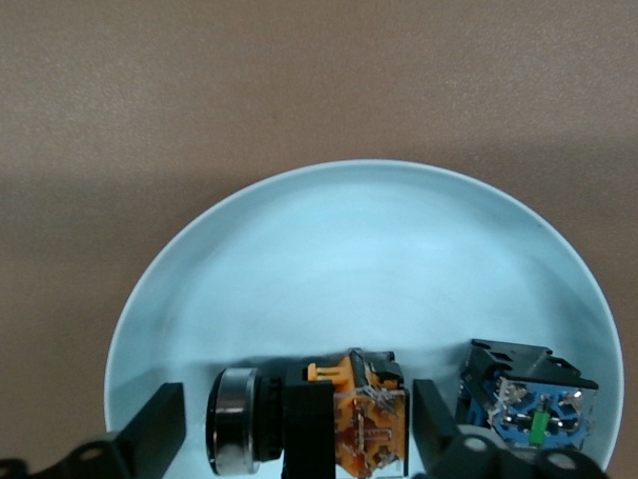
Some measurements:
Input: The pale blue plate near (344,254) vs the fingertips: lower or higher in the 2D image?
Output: higher
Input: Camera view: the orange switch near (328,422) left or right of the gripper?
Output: right
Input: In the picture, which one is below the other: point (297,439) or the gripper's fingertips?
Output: point (297,439)
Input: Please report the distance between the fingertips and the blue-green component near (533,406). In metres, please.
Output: roughly 0.085 metres
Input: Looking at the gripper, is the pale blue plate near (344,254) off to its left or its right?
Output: right
